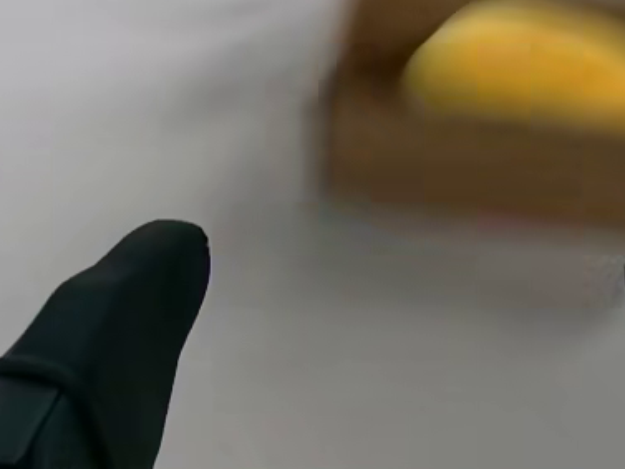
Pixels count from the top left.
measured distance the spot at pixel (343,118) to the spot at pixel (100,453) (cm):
18
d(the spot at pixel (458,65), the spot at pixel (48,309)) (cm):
20
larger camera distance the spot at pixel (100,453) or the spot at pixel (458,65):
spot at pixel (458,65)
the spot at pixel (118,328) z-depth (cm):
7
